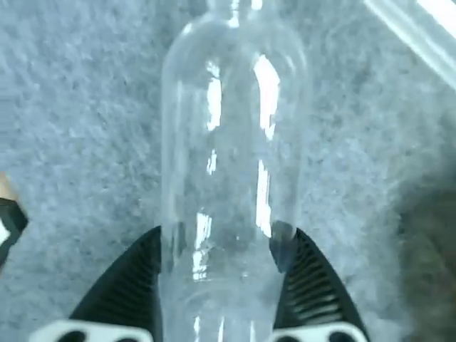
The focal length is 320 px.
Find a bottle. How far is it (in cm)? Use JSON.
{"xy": [236, 85], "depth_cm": 10.5}
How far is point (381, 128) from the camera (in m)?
0.117
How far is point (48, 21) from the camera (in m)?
0.106
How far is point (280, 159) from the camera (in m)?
0.115
